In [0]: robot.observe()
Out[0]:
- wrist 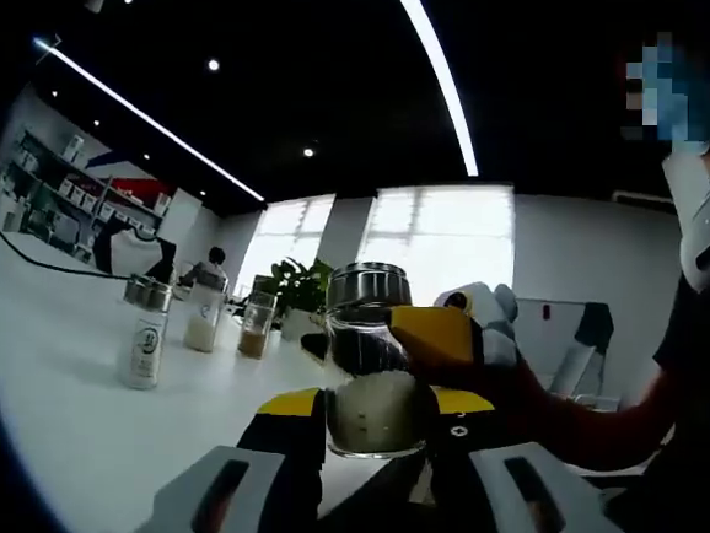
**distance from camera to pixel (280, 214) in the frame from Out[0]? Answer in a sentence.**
The distance from the camera to pixel (280, 214) in the frame from Out[0] is 4.21 metres.

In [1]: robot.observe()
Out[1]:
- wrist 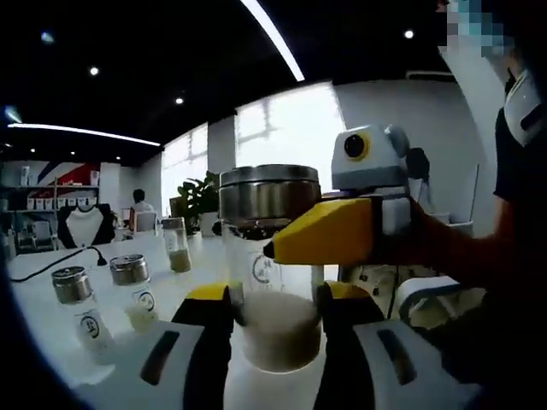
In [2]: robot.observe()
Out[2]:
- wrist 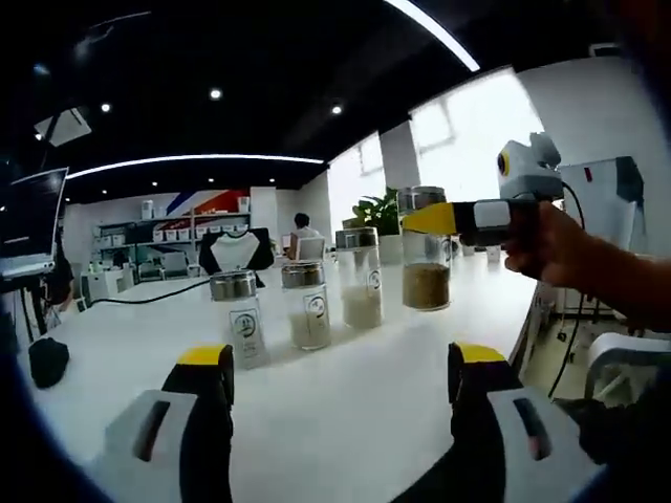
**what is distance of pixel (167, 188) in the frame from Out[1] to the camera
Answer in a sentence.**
From where the picture was taken, pixel (167, 188) in the frame from Out[1] is about 3.52 metres away.

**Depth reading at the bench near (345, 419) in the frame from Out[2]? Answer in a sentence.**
The camera depth at the bench near (345, 419) in the frame from Out[2] is 0.10 metres.

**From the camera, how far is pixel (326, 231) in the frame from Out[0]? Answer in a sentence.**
From the lens, pixel (326, 231) in the frame from Out[0] is about 3.42 metres away.

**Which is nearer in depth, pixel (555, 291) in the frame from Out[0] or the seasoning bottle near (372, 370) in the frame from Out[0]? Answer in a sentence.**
Between pixel (555, 291) in the frame from Out[0] and the seasoning bottle near (372, 370) in the frame from Out[0], the lens is nearest to the seasoning bottle near (372, 370) in the frame from Out[0].

